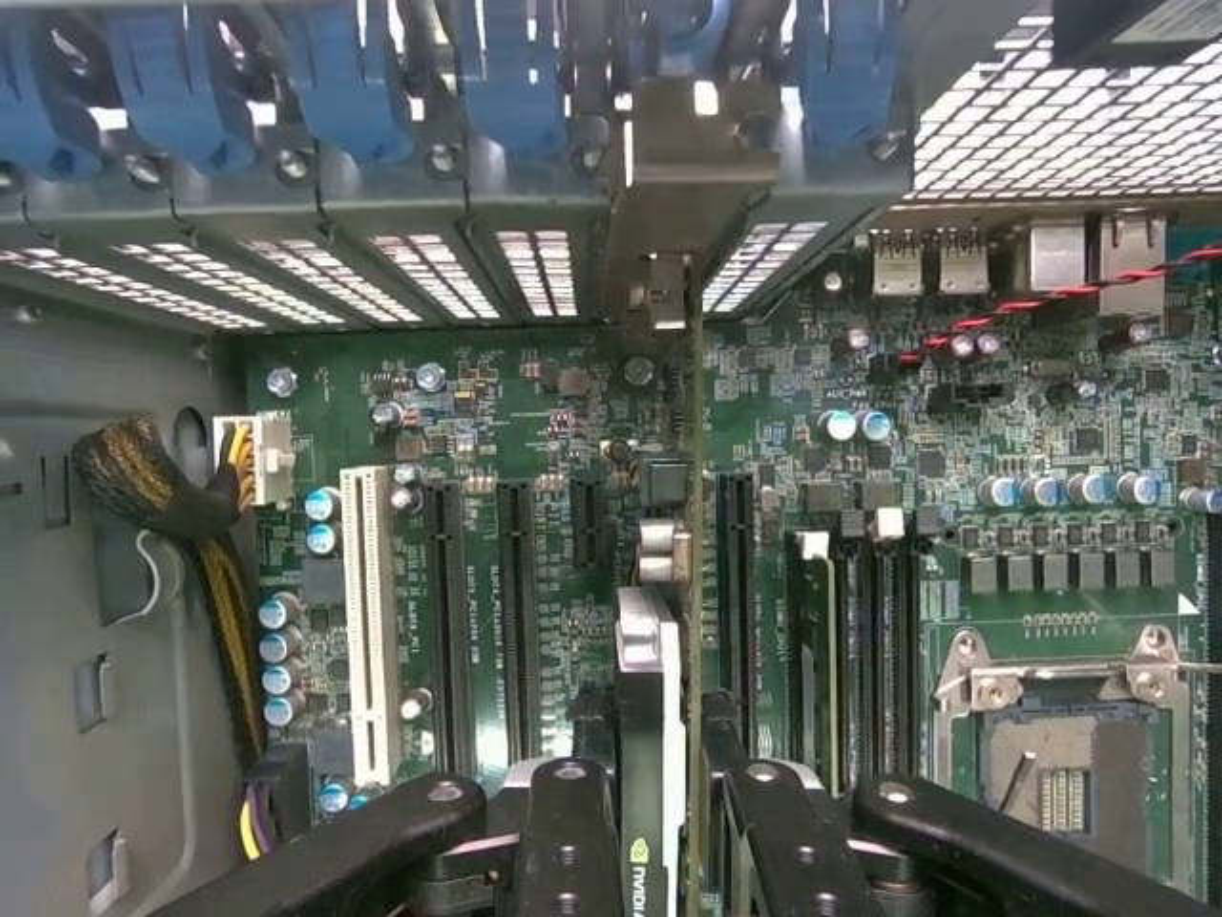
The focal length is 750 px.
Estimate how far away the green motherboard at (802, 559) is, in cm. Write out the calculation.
Real size ≈ 27.6 cm
Edge pixels: (258, 526), (1207, 585)
Apparent size = sqrt((1207 - 258)^2 + (585 - 526)^2) = 951 px
Depth = focal length * real size / apparent size = 750 * 27.6 / 951 = 21.8 cm
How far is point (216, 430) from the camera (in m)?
0.187
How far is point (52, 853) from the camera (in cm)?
14.2
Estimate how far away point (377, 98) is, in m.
0.091
